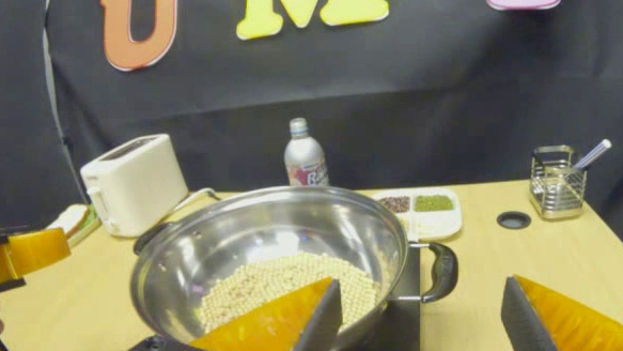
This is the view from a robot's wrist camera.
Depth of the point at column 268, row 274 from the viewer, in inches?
14.7 inches
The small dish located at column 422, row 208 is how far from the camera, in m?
0.541 metres
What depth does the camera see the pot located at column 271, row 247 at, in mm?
405 millimetres
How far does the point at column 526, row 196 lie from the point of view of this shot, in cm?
50.8 centimetres
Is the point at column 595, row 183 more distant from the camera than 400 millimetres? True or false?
true
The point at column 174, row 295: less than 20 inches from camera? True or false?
true
